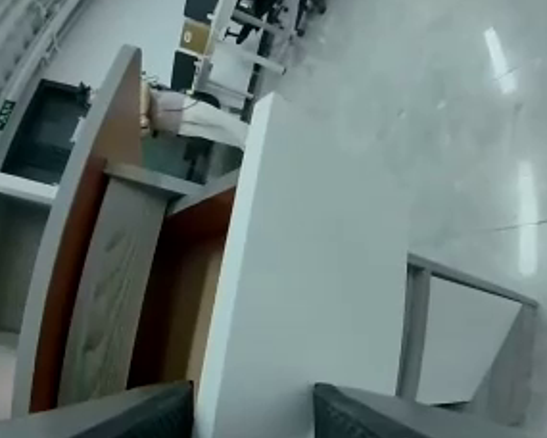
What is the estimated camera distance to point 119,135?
21.3 cm

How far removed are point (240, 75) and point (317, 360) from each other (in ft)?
14.012

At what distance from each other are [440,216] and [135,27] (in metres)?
4.407

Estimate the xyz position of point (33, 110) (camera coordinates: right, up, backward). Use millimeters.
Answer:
(-2869, 1374, -2765)

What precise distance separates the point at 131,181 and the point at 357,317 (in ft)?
0.587

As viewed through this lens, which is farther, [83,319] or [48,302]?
[83,319]

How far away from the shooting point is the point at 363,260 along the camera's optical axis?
0.118 metres

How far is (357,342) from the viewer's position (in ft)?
0.368

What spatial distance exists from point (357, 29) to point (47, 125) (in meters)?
3.435

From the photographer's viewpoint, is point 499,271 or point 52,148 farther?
point 52,148

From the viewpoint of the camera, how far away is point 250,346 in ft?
0.319

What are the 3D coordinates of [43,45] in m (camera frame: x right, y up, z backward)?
(-2.657, 2.115, -2.564)

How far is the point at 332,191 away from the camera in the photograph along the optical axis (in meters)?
0.117

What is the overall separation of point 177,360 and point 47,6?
4365 millimetres

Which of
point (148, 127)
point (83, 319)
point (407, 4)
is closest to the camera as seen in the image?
point (83, 319)

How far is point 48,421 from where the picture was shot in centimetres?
5.5

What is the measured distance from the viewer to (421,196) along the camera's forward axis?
818mm

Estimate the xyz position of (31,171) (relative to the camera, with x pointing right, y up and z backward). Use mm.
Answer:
(-2761, 588, -2695)

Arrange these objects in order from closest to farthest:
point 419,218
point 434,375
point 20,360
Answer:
1. point 20,360
2. point 434,375
3. point 419,218

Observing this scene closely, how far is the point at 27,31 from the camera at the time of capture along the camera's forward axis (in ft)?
7.853

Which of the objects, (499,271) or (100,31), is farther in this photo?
(100,31)

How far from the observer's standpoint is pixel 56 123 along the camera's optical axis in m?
2.872

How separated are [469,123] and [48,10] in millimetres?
4389
